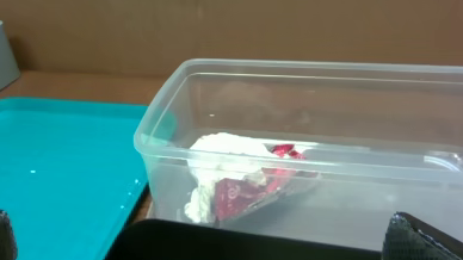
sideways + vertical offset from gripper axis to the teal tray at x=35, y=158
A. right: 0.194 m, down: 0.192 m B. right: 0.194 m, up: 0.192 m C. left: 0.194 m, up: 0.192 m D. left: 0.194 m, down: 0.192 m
D. left: 0.194 m, down: 0.192 m
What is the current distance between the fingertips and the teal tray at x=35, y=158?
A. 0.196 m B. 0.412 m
B. 0.412 m
